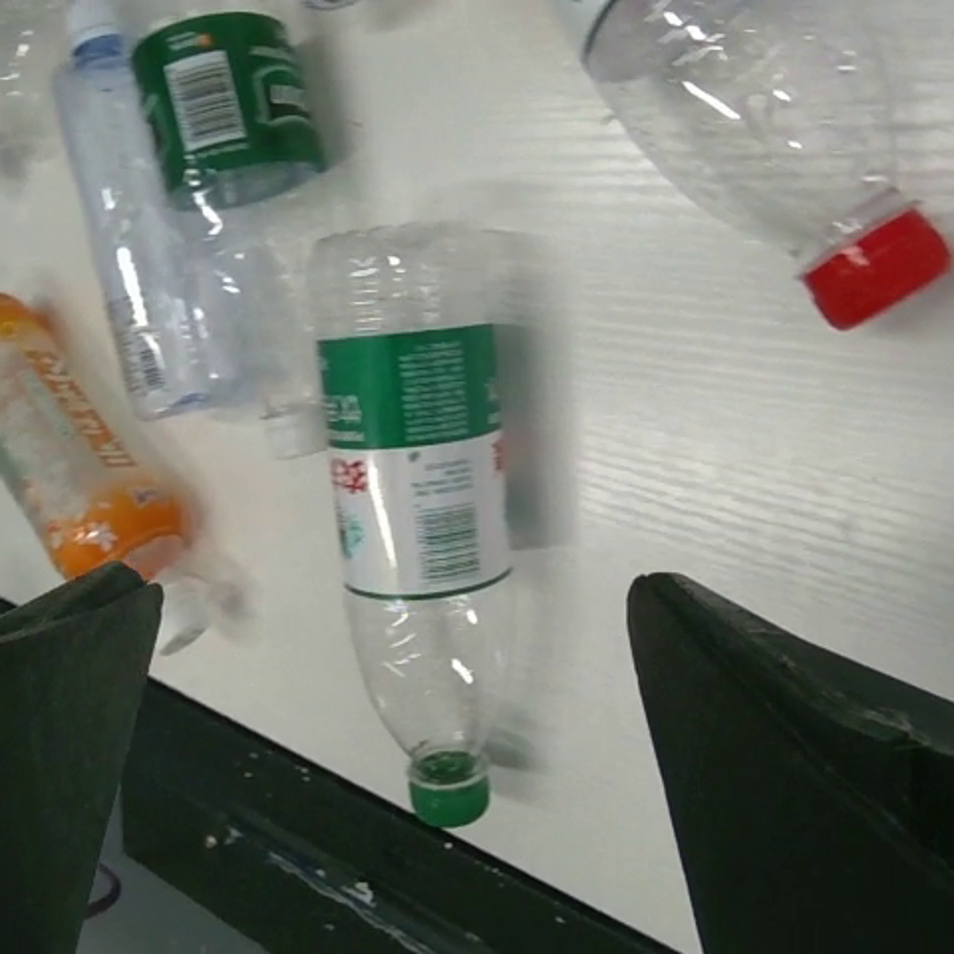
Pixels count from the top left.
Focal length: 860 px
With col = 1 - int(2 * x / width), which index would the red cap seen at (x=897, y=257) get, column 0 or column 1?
column 0
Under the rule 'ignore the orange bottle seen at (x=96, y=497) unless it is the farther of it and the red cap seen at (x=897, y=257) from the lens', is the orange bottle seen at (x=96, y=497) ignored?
no
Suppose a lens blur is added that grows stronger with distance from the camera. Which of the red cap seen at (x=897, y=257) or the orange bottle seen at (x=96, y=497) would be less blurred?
the red cap
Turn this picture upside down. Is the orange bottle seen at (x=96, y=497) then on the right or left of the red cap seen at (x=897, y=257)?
right
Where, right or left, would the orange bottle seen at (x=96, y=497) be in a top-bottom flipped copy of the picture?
left
